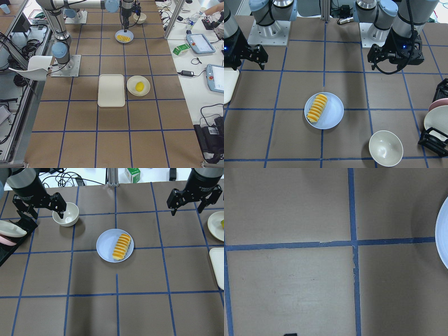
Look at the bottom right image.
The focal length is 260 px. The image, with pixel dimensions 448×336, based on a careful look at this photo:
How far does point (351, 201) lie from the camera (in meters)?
0.463

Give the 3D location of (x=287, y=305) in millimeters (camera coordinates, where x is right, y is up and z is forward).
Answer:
(-89, -99, 499)

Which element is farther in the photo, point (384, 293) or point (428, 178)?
point (384, 293)

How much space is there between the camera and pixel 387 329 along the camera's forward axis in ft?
1.610

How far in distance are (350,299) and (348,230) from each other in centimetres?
12.9

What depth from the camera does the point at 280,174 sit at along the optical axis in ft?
1.531

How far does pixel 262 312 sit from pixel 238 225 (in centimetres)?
16.6

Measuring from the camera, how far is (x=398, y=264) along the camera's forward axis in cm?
47.2

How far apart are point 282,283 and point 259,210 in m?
0.139

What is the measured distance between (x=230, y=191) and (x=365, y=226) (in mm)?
249

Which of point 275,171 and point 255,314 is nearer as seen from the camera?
point 275,171

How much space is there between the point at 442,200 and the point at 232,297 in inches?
16.66

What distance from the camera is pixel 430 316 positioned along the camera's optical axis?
48.1cm

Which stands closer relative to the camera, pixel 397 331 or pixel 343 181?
pixel 343 181

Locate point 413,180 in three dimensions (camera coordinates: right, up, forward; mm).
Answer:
(136, 126, 449)

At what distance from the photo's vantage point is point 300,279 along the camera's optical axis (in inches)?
19.30

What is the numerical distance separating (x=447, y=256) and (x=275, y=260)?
310 mm

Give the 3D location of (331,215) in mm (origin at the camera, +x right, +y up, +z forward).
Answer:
(-7, 66, 469)

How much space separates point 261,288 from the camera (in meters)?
0.498

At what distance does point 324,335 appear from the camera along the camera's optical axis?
502 mm

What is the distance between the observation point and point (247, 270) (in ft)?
1.626
